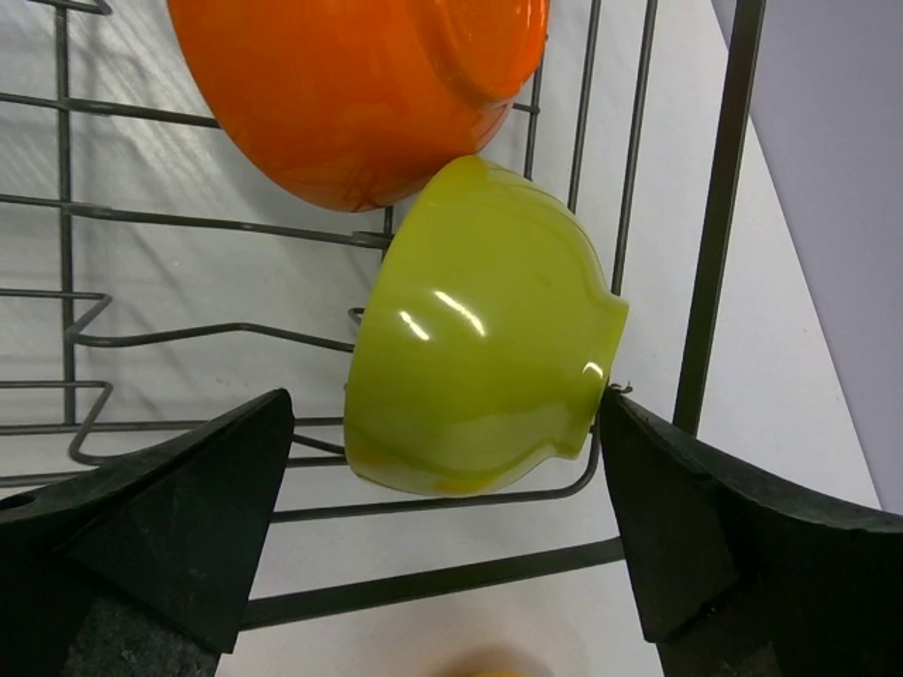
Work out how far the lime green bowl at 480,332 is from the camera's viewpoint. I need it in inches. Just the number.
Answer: 5.3
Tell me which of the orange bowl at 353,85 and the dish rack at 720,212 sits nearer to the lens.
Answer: orange bowl
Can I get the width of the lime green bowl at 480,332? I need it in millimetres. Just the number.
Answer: 67
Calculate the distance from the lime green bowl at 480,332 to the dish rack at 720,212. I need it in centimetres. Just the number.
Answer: 9.2
